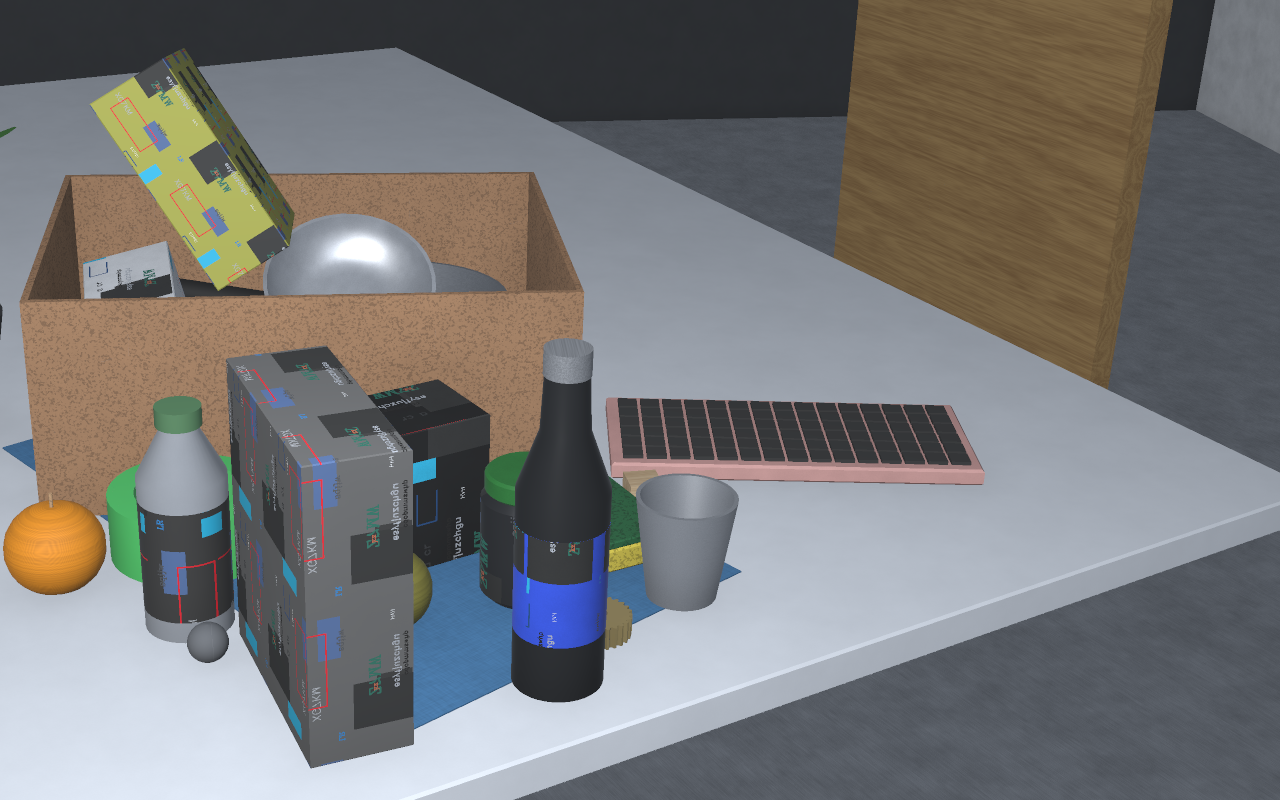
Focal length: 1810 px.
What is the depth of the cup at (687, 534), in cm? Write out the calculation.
Actual size ≈ 9.7 cm
Opposite edges: (687, 474), (687, 610)
Apparent size = 610 − 474 = 136 px
Depth = focal length × actual size ÷ apparent size = 1810 × 9.7 ÷ 136 = 129.1 cm
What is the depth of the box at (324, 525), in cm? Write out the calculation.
Actual size ≈ 25.5 cm
Opposite edges: (316, 347), (336, 762)
Apparent size = √((336 − 316)² + (762 − 347)²) = 415 px
Depth = focal length × actual size ÷ apparent size = 1810 × 25.5 ÷ 415 = 111.2 cm
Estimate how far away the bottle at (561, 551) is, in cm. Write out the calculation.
Actual size ≈ 23.7 cm
Opposite edges: (557, 702), (568, 338)
Apparent size = √((568 − 557)² + (702 − 338)²) = 364 px
Depth = focal length × actual size ÷ apparent size = 1810 × 23.7 ÷ 364 = 117.8 cm
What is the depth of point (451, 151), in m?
2.247
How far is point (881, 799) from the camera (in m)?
2.153
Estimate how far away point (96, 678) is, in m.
1.147
